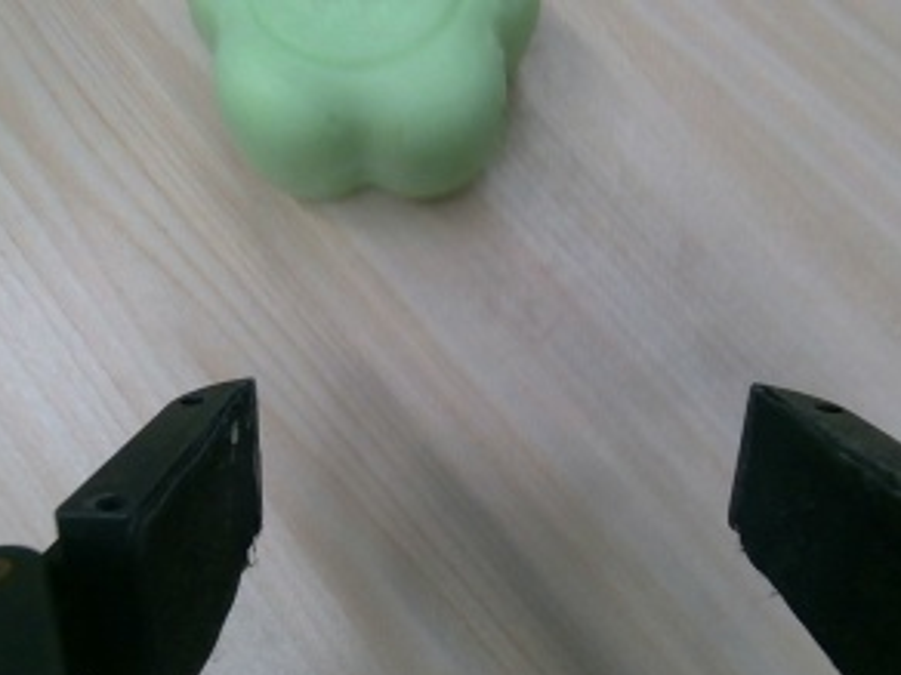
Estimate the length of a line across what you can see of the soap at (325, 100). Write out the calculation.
Real span ≈ 5.0 cm
Opposite edges: (220, 100), (507, 100)
Apparent span = 507 − 220 = 287 px
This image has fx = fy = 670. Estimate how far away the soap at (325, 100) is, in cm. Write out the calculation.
Depth = focal length × real span / apparent span = 670 × 5.0 / 287 = 11.7 cm
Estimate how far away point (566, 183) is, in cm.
14.0
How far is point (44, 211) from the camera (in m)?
0.141
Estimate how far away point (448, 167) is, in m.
0.122
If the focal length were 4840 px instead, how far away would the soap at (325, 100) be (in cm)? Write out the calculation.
Depth = focal length × real span / apparent span = 4840 × 5.0 / 287 = 84.3 cm
